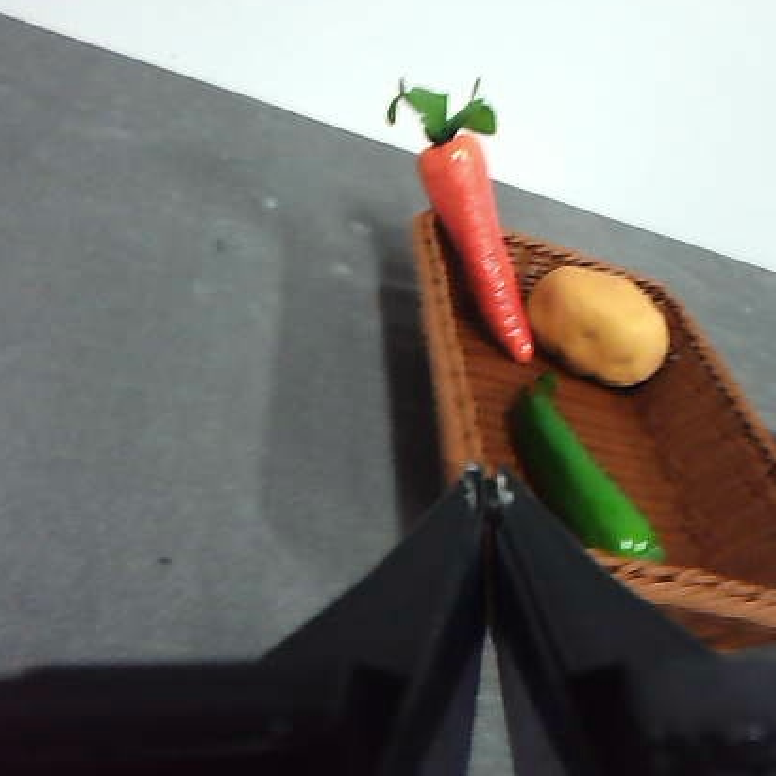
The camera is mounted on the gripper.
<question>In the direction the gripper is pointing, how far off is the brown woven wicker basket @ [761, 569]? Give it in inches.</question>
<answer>Something like 8.8 in.</answer>
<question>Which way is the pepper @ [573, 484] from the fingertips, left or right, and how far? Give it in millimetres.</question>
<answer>About 38 mm to the right.</answer>
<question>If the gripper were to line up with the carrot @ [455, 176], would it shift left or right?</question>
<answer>Left, I think.</answer>
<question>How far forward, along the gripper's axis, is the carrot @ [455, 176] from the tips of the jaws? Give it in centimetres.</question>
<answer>Something like 37.2 cm.</answer>
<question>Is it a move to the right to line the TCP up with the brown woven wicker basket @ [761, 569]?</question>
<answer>yes</answer>
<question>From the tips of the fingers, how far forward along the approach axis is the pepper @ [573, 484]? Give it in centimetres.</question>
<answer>That'd be 22.4 cm.</answer>
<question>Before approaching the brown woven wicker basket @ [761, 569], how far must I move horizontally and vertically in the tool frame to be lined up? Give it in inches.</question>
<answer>Move the gripper 5.1 in to the right and 7.0 in down.</answer>
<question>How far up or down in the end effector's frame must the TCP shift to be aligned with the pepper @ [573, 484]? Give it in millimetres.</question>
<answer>The gripper's vertical error to the pepper @ [573, 484], expressed in its own frame, is 133 mm down.</answer>
